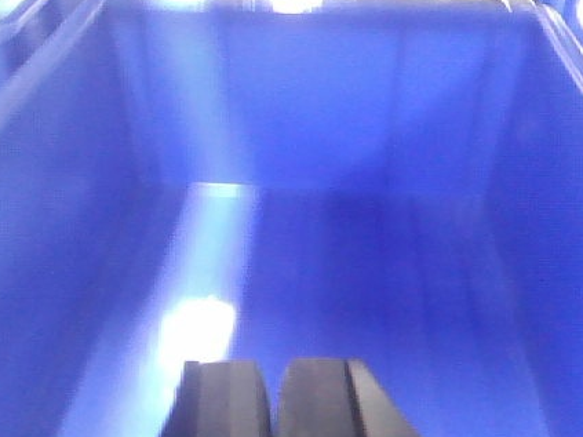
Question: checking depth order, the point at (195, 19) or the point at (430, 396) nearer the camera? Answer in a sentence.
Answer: It looks like the point at (430, 396) is nearer.

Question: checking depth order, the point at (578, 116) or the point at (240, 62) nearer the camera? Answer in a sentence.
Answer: It looks like the point at (578, 116) is nearer.

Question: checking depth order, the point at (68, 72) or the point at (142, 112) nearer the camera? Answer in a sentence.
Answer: It looks like the point at (68, 72) is nearer.

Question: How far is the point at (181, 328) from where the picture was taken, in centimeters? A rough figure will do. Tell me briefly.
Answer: Approximately 47 cm.

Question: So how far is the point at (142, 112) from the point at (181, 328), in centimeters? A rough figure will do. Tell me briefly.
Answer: Best guess: 21 cm.

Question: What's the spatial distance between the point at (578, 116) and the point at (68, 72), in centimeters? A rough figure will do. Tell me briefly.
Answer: Around 33 cm, point to point.

